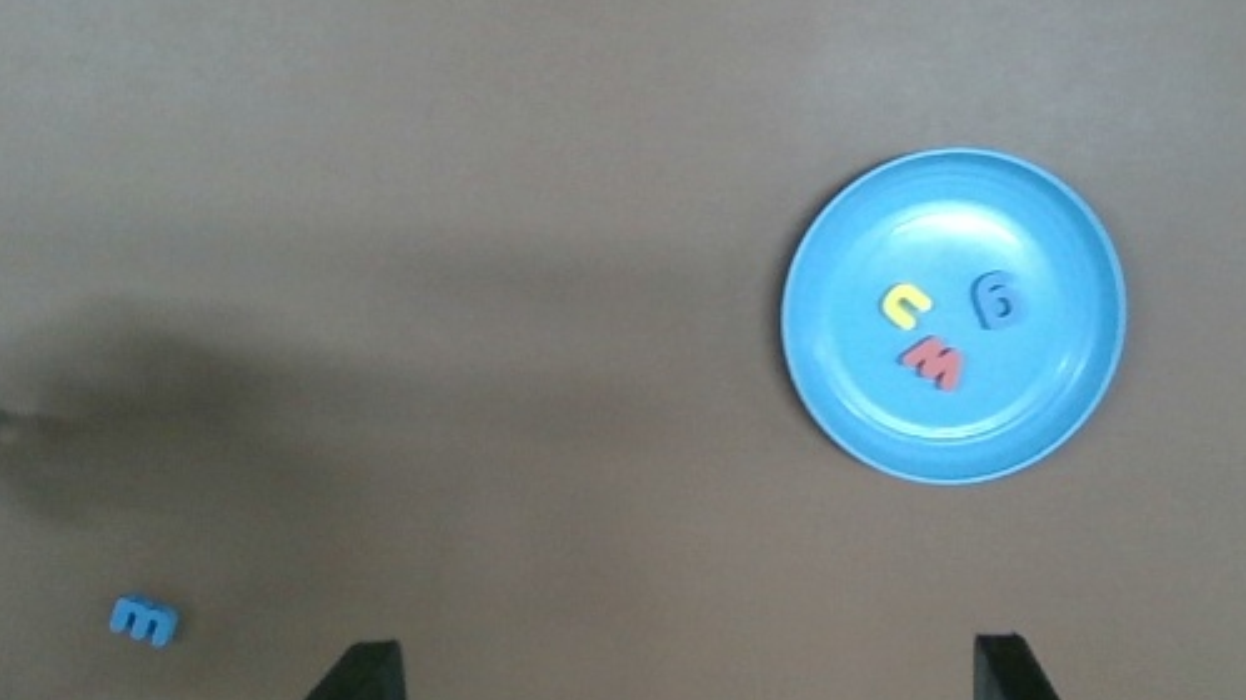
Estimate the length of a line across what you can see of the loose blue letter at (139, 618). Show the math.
True span ≈ 4.1 cm
Opposite edges: (114, 611), (176, 630)
Span in the image = √((176 − 114)² + (630 − 611)²) = 65 px
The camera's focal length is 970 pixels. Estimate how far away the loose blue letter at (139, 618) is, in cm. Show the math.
Depth = focal length × true span / span in the image = 970 × 4.1 / 65 = 61.2 cm
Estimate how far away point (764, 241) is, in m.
0.576
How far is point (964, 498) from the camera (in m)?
0.598
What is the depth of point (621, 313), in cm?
58.4
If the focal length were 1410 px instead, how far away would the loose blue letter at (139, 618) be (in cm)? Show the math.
Depth = focal length × true span / span in the image = 1410 × 4.1 / 65 = 88.9 cm
